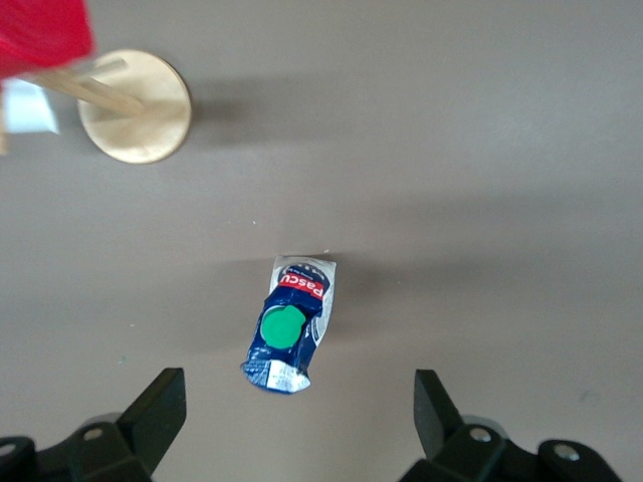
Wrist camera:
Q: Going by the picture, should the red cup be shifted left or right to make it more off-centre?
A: left
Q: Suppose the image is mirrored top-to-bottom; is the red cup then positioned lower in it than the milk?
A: yes
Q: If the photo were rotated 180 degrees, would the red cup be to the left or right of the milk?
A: right
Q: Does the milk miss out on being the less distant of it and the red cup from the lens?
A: yes
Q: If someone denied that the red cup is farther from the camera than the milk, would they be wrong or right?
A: right
